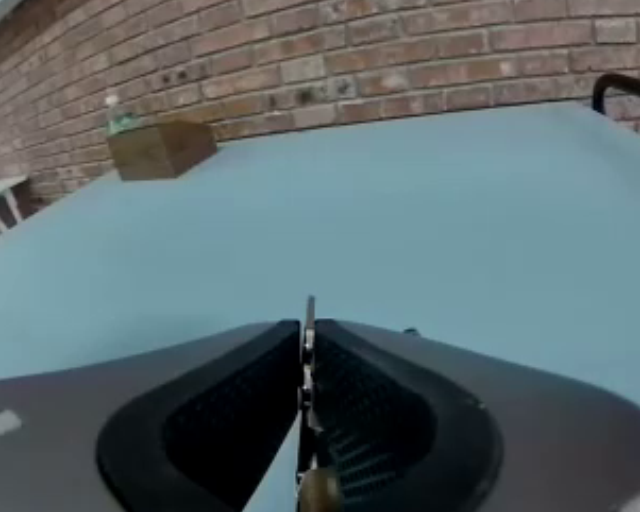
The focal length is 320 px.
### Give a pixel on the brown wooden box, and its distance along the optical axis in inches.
column 160, row 145, 22.0 in

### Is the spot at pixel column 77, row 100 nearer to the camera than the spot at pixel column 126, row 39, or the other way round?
spot at pixel column 126, row 39

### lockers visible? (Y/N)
N

